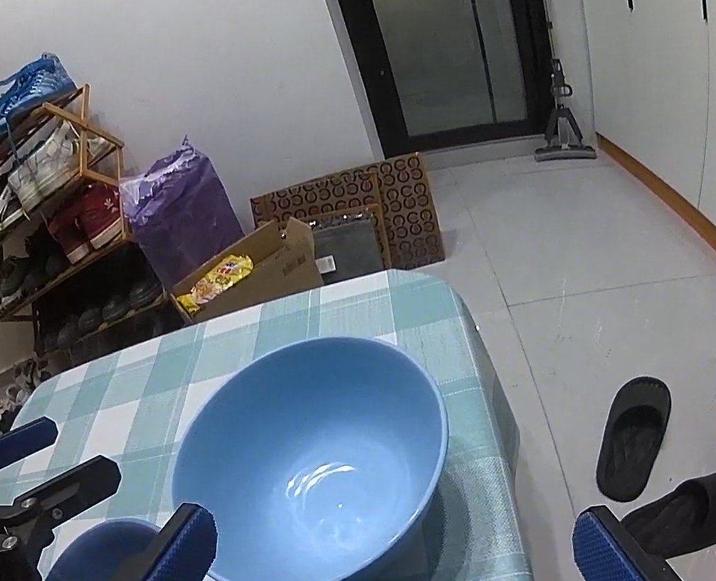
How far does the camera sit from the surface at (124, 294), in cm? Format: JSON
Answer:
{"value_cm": 115.8}
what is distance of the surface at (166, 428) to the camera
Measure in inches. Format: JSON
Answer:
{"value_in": 15.7}
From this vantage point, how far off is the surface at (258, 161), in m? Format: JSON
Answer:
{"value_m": 1.180}
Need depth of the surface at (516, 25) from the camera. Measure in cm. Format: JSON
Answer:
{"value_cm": 147.5}
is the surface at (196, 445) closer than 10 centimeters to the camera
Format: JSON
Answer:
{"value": false}
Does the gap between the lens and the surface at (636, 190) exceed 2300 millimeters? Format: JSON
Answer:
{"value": false}
